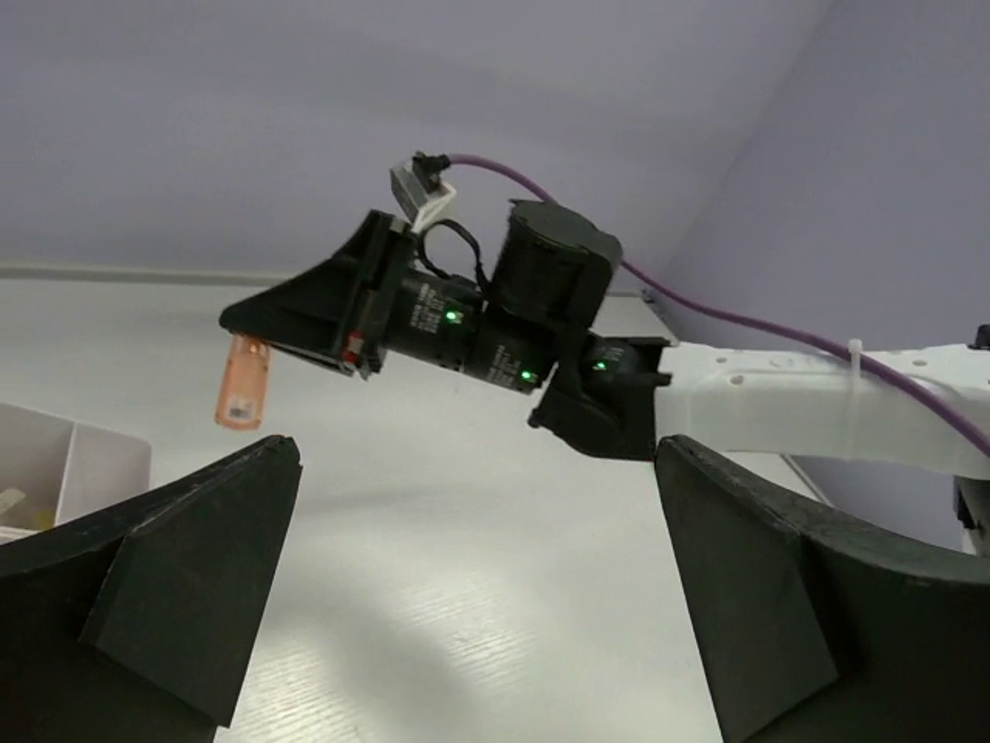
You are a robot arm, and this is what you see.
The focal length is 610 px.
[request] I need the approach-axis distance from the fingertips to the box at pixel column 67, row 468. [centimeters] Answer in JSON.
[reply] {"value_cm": 11.8}
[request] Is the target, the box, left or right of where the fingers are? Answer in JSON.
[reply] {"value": "left"}
